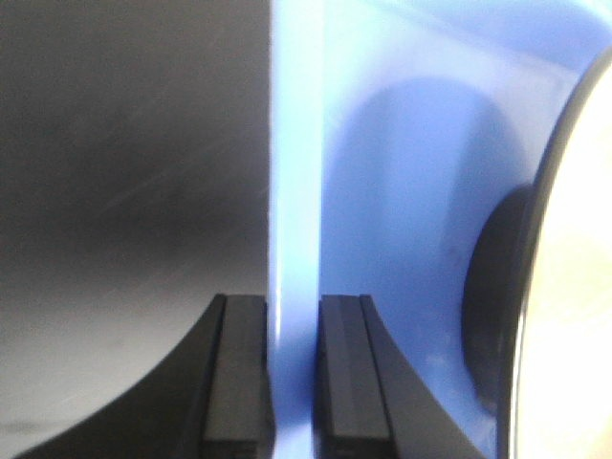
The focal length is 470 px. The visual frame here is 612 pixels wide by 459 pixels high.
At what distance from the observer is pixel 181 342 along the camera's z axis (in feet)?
0.28

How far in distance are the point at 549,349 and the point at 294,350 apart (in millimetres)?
116

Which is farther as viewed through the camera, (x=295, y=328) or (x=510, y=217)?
(x=510, y=217)

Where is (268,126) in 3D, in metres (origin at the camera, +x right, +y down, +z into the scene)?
(-0.017, -0.051, 0.295)

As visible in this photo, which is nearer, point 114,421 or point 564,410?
point 114,421

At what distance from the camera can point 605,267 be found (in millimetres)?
174

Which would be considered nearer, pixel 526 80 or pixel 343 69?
pixel 343 69

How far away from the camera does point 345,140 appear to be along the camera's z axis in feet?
0.50

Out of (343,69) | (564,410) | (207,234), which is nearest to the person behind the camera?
(343,69)

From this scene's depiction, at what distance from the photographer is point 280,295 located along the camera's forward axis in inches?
3.72

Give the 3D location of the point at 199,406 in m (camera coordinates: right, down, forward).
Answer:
(-0.014, 0.029, 0.070)

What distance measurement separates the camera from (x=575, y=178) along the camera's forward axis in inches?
6.30

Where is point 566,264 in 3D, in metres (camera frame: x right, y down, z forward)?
(0.096, 0.020, 0.169)

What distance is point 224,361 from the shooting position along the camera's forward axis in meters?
0.08

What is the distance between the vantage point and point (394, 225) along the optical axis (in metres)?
0.16

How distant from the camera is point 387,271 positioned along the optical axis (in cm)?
16.5

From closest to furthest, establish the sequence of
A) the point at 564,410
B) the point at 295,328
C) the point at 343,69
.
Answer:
the point at 295,328 < the point at 343,69 < the point at 564,410

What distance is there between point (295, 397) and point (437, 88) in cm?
11.7

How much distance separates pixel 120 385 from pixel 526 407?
0.20 m

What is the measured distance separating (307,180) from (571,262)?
0.405ft

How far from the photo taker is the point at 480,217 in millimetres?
183

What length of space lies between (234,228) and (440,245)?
14.5cm
